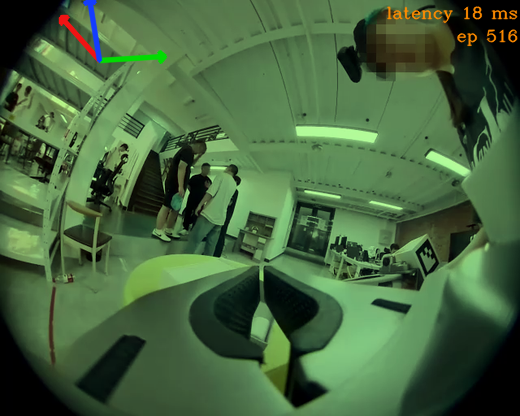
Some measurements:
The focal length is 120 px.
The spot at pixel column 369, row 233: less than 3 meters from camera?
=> No
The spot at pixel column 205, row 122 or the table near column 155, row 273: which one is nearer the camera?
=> The table near column 155, row 273
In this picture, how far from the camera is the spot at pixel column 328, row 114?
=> 1.54 meters
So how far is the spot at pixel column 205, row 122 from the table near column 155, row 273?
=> 8.36 meters
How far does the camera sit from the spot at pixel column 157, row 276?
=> 0.28 meters
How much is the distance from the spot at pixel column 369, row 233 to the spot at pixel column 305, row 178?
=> 4.11 meters
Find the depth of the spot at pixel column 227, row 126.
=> 2.18 meters
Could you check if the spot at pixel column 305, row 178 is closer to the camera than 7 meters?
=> Yes
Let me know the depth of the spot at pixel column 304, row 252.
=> 5.45 meters
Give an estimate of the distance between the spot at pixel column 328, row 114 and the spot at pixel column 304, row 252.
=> 5.45 meters
